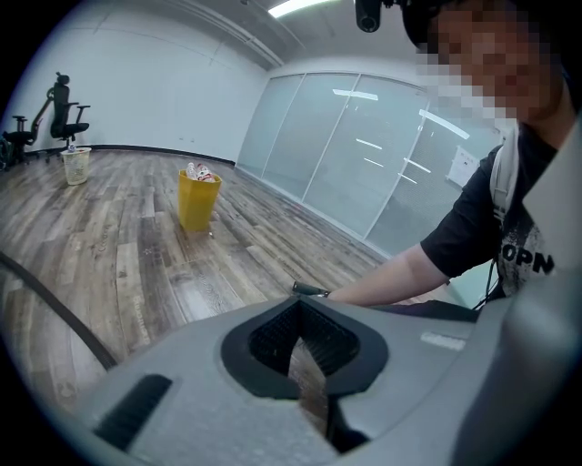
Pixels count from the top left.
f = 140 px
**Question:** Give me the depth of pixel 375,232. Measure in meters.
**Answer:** 1.592 m

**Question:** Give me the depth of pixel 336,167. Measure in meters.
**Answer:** 1.789 m

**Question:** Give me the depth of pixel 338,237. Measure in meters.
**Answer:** 1.523 m

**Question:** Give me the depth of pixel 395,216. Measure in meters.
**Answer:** 1.437 m

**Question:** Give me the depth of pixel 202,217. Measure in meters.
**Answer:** 0.652 m

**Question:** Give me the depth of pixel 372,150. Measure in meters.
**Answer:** 1.483 m

